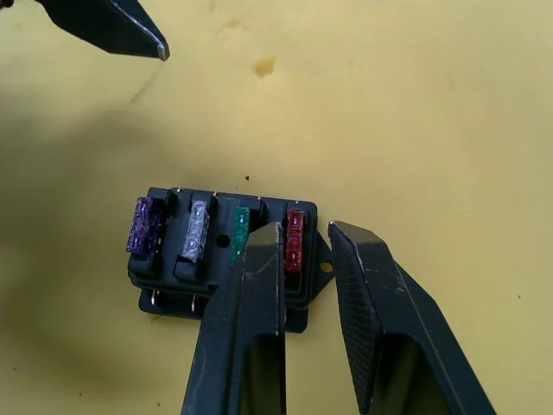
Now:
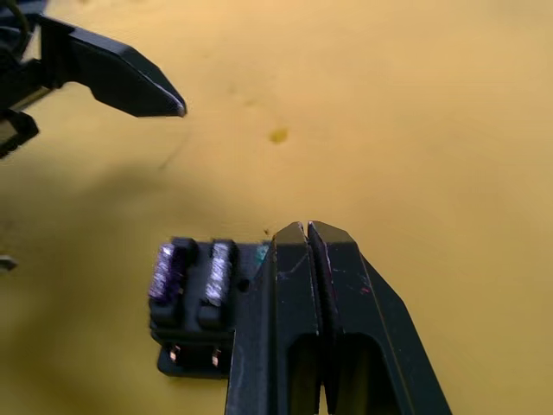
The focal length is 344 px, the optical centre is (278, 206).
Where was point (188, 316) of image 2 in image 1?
[166, 269]
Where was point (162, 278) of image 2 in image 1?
[139, 234]
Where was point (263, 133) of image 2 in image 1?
[247, 62]
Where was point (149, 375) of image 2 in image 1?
[132, 314]
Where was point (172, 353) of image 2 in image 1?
[152, 296]
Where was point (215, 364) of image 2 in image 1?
[193, 310]
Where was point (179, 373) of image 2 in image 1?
[160, 312]
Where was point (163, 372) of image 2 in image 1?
[145, 311]
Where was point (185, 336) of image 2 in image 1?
[163, 286]
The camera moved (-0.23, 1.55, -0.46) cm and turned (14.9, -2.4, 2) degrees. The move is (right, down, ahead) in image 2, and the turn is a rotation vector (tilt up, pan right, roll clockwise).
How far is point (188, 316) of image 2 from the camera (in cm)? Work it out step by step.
Match in image 1: (166, 269)
Lens distortion: small
Without the rotation = (166, 269) rotated by (-14.9, 2.4, -2) degrees = (177, 371)
Disparity in y = 371 - 316 = 55 px
Pixels from centre = 371 - 206 = 165 px
Depth = (focal length × move down - pixels from centre × move ahead) / disparity = (344 × 1.55 - 165 × (-0.46)) / 55 = (533.2 - (-75.9)) / 55 = 609.1 / 55 = 11.1 cm
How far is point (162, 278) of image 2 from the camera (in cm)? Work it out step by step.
Match in image 1: (139, 234)
Lens distortion: small
Without the rotation = (139, 234) rotated by (-14.9, 2.4, -2) degrees = (151, 332)
Disparity in y = 332 - 278 = 54 px
Pixels from centre = 332 - 206 = 126 px
Depth = (focal length × move down - pixels from centre × move ahead) / disparity = (344 × 1.55 - 126 × (-0.46)) / 54 = (533.2 - (-57.96)) / 54 = 591.16 / 54 = 10.9 cm
